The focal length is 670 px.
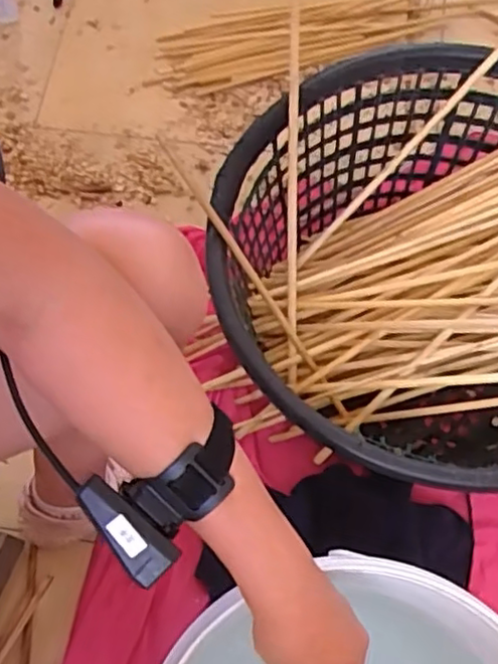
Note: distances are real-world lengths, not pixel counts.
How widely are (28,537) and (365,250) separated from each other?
0.522 meters

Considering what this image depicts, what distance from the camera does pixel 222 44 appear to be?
1090 millimetres

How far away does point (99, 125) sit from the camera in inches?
40.84

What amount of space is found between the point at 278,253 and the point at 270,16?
1.414ft

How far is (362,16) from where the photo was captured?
1.111 metres

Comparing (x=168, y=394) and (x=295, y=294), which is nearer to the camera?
(x=168, y=394)

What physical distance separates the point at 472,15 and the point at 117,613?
40.37 inches

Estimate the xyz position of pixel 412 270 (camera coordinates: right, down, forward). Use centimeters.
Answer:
(18.0, -6.4, 76.9)

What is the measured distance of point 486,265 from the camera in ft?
2.312

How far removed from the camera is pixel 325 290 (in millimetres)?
795

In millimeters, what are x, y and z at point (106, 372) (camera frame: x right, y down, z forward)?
(-74, 22, 342)

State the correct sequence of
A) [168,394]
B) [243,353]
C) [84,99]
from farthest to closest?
1. [84,99]
2. [243,353]
3. [168,394]

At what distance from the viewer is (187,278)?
1.464 ft

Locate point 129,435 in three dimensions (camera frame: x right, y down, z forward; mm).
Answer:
(-65, 57, 357)

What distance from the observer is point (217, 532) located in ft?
1.193

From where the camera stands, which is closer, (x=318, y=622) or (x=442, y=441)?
(x=318, y=622)

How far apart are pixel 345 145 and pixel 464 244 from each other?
197 millimetres

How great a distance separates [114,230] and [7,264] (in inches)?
4.80

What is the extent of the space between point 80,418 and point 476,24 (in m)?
1.032

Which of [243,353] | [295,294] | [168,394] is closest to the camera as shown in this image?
[168,394]

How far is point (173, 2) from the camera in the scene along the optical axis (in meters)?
1.166

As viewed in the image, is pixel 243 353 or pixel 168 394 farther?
pixel 243 353

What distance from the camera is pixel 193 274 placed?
1.464 ft
